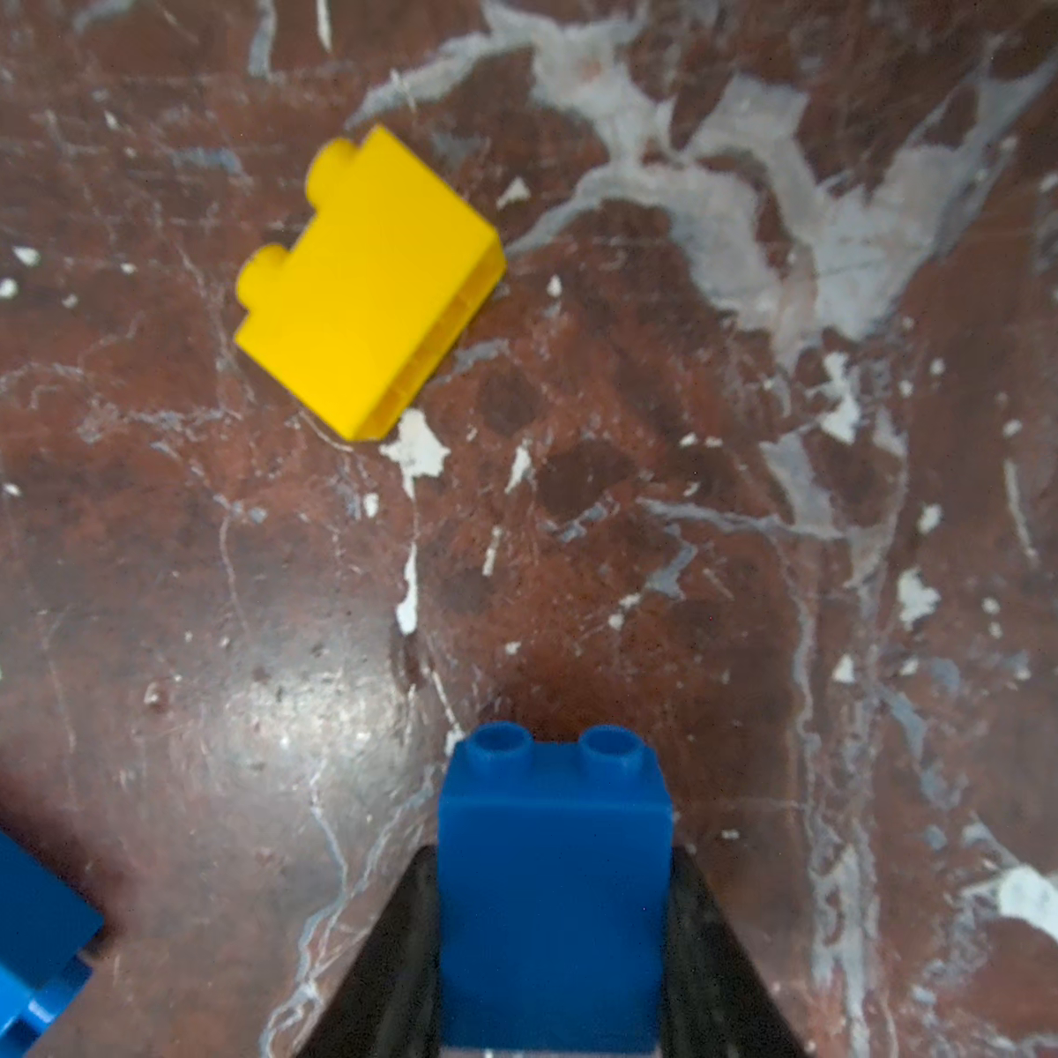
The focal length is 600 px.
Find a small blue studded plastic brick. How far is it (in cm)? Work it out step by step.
Pixel: (555, 813)
Edge pixels: (438, 884), (666, 891)
Size in the image = √((666 - 438)² + (891 - 884)²) = 228 px
Real size ≈ 3.1 cm
Distance = focal length · real size / size in the image = 600 · 3.1 / 228 = 8.2 cm
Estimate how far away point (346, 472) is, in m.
0.096
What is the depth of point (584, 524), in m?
0.096
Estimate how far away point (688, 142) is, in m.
0.087
